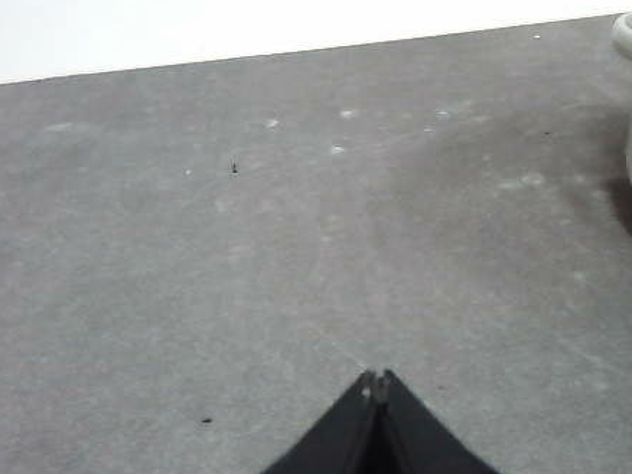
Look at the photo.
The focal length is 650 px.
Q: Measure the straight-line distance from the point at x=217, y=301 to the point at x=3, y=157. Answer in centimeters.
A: 30 centimetres
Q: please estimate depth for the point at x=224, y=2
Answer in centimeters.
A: 71 centimetres
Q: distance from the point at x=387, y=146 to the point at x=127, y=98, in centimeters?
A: 29 centimetres
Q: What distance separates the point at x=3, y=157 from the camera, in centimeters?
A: 55 centimetres
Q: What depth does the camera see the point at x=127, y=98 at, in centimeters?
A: 65 centimetres
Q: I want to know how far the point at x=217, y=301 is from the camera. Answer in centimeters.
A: 35 centimetres
